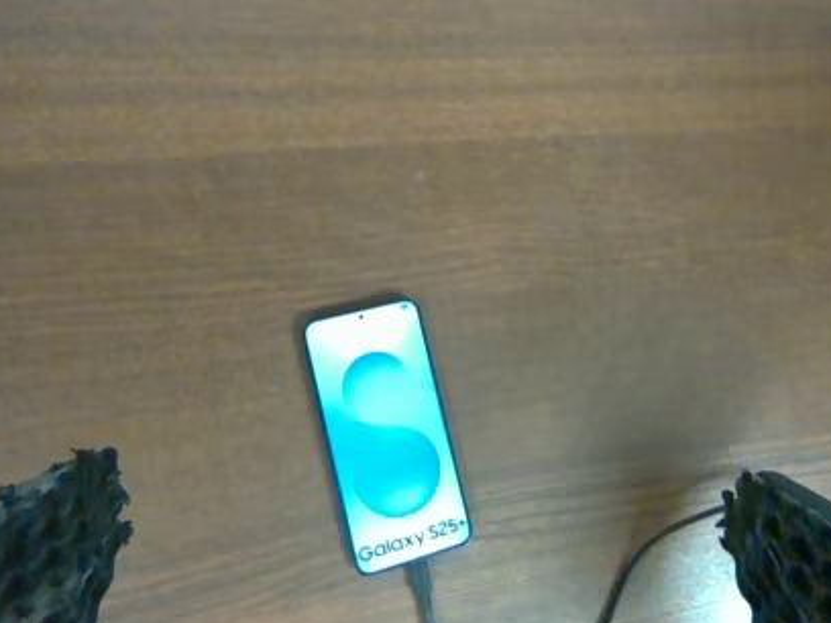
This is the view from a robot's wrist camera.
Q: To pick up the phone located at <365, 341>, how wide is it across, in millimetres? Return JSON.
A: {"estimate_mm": 73}
